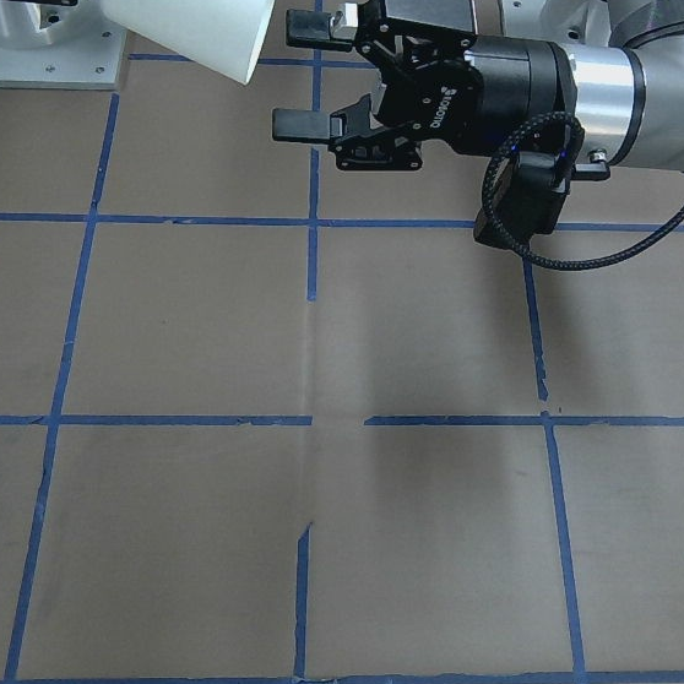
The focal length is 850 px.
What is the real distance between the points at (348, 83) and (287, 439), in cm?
47.7
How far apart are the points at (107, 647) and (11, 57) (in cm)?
70.6
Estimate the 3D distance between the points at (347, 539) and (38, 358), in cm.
36.5
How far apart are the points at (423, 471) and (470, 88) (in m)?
0.433
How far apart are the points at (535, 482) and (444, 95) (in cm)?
44.7
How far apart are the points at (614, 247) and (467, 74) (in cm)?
52.8
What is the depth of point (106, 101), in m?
1.042
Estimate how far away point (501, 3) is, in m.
1.147
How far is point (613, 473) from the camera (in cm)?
83.9
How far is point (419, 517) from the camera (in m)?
0.806
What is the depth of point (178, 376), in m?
0.871
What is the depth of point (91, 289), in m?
0.913
